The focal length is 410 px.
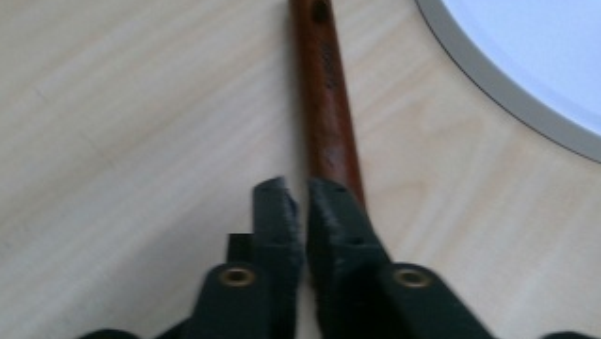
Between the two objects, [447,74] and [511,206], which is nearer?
[511,206]

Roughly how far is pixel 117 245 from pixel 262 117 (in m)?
0.070

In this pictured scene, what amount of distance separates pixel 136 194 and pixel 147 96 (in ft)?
0.131

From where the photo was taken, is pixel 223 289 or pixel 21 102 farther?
pixel 21 102

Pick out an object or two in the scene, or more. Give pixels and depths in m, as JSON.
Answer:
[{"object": "handle", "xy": [328, 102], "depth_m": 0.144}]

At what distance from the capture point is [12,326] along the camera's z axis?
0.366 feet

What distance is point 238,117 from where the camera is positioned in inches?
6.11

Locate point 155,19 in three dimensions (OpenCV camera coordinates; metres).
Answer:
(-0.061, -0.062, 0.168)

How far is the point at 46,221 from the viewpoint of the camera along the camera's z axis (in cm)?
12.6

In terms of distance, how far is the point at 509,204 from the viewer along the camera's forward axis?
0.160 m

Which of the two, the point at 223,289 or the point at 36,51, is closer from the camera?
the point at 223,289

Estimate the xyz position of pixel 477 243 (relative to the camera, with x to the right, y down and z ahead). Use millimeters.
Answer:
(63, 27, 151)

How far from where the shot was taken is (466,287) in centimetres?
14.3

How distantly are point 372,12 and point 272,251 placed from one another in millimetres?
147

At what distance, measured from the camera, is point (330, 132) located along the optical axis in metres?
0.133

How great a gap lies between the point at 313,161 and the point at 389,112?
0.051 m

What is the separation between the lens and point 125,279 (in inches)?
4.86

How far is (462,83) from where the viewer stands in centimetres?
18.1
